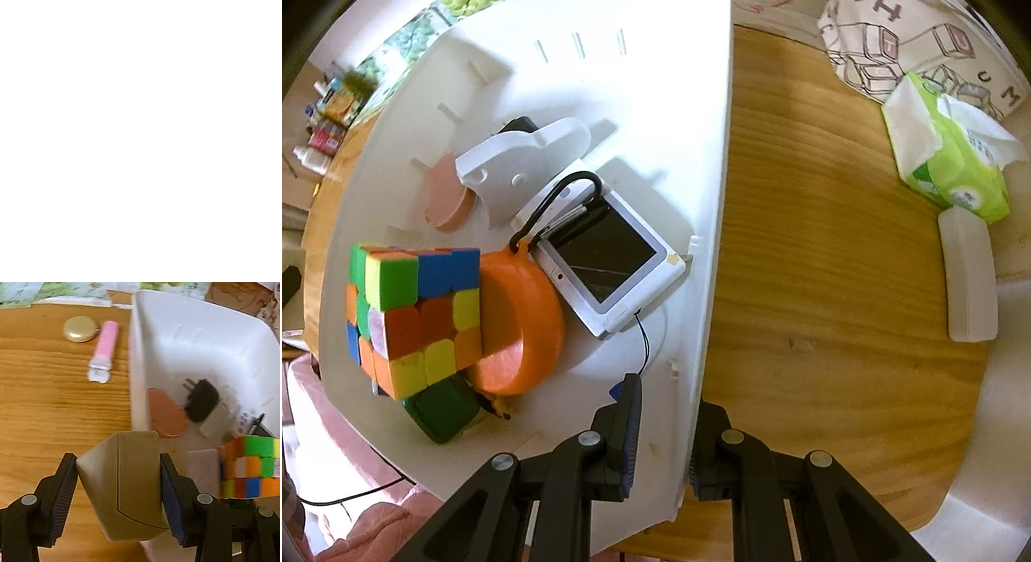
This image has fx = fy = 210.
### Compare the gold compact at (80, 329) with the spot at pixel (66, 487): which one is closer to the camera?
spot at pixel (66, 487)

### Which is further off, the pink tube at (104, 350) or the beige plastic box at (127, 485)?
pink tube

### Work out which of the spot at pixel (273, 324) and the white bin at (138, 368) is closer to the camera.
white bin at (138, 368)

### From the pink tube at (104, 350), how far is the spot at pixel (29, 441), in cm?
15.2

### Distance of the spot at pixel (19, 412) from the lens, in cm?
23.5

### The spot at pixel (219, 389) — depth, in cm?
31.8

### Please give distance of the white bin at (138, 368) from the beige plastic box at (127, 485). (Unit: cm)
13.3

